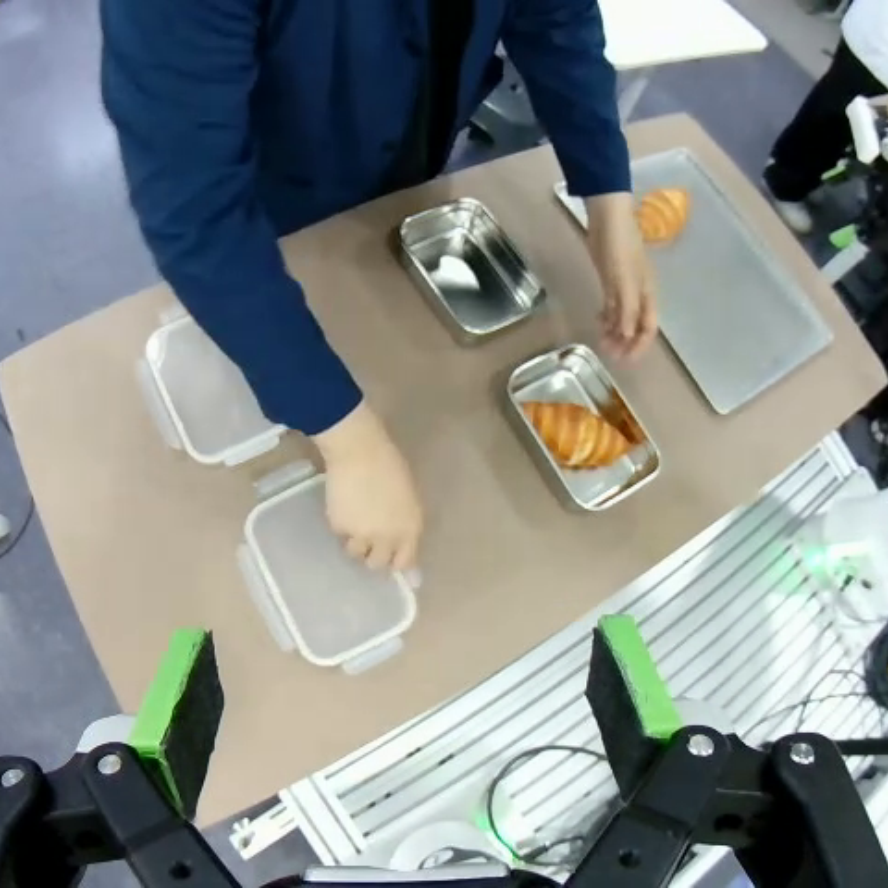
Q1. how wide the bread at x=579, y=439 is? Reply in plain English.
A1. About 0.068 meters, judging by the image.

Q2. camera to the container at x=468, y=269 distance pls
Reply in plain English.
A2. The camera is 0.854 meters from the container at x=468, y=269.

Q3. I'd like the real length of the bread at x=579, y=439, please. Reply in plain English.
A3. close to 0.103 meters

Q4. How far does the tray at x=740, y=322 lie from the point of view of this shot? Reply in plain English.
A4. Roughly 0.890 meters from the viewpoint.

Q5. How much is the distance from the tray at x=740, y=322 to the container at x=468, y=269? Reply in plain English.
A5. About 0.414 meters.

